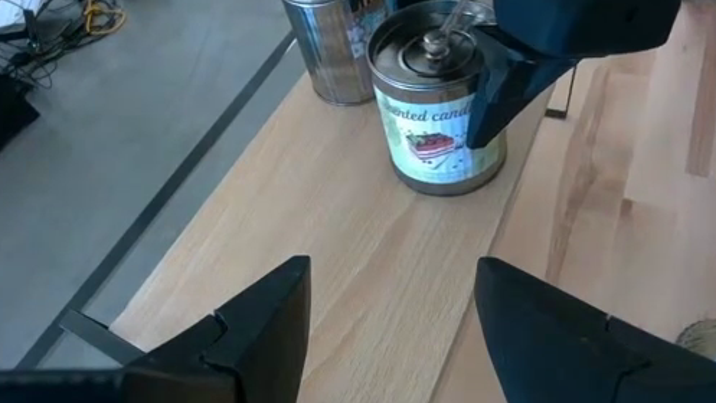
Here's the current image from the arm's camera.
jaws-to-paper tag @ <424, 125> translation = 2.9 centimeters to the right, 0.2 centimeters up, 16.0 centimeters forward.
